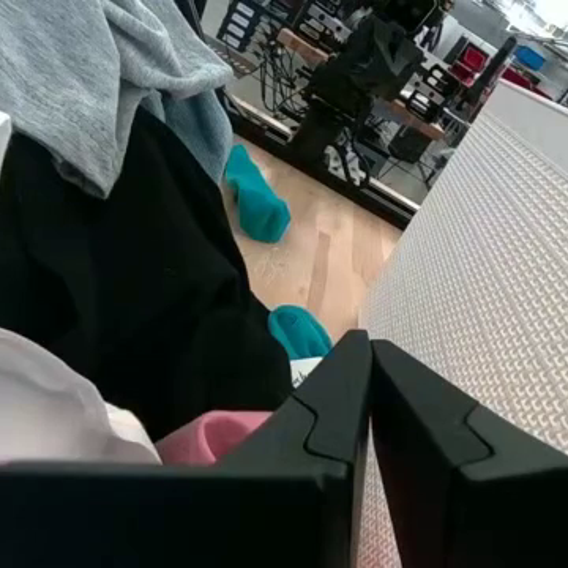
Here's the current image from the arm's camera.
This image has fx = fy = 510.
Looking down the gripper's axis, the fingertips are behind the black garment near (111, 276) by 81 mm.
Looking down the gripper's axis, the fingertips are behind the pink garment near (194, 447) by 41 mm.
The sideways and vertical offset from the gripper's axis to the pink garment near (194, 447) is 49 mm left and 51 mm down.
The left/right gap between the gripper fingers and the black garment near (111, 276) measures 85 mm left.
